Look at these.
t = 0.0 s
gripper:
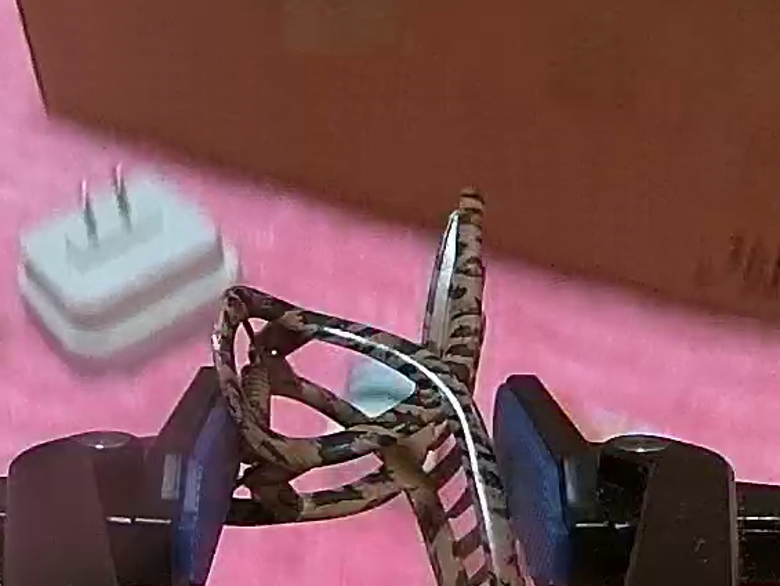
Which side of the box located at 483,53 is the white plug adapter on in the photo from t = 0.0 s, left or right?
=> left
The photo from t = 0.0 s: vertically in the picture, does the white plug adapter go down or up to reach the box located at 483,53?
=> up
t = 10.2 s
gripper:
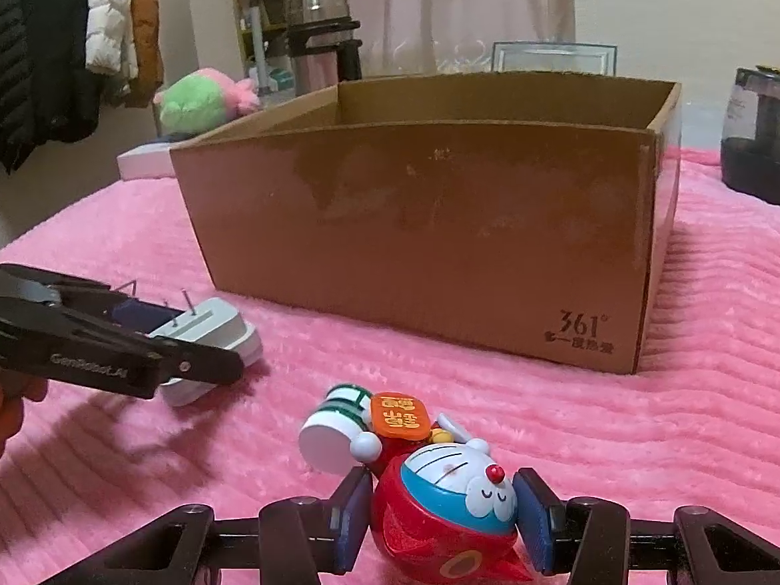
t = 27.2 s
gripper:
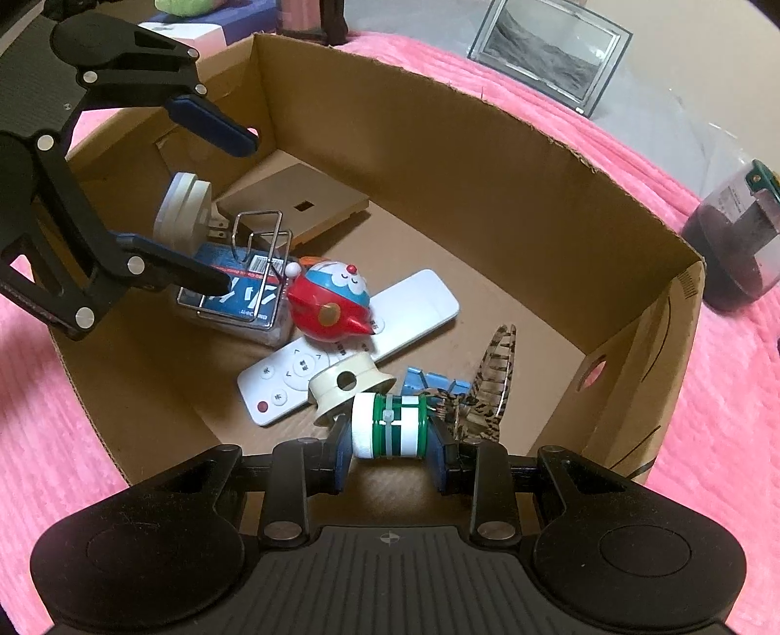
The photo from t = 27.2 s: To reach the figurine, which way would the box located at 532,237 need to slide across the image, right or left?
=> left
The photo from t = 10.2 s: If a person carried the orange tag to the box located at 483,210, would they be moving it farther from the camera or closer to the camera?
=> farther
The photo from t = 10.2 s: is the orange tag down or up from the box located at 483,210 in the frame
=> down
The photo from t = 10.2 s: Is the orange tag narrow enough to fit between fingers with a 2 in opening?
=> Yep
